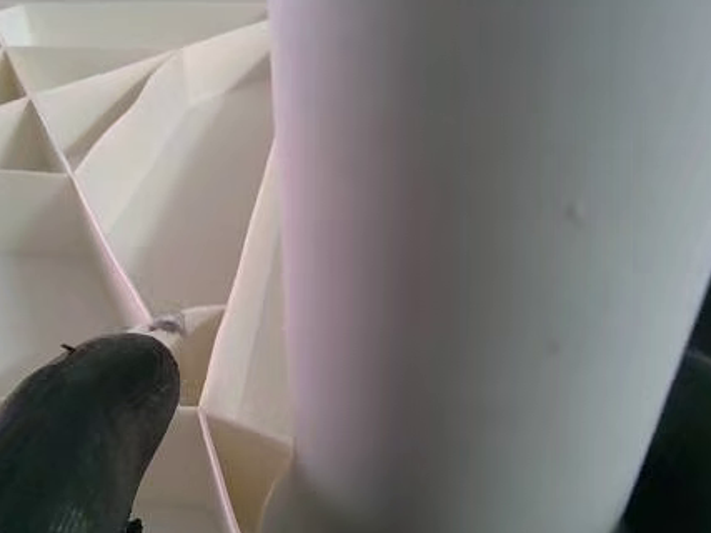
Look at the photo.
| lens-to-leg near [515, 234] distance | 5 cm. |
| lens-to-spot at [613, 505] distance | 7 cm. |
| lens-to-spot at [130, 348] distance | 9 cm. |
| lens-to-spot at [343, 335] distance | 6 cm. |
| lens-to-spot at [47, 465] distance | 6 cm. |
